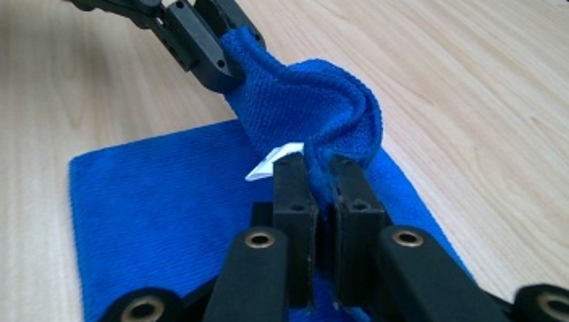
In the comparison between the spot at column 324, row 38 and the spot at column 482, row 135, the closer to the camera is the spot at column 482, row 135.
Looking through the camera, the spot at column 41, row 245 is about 17.2 cm away.
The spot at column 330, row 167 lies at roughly 9.3 cm from the camera.
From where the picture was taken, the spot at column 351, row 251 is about 7.5 cm away.
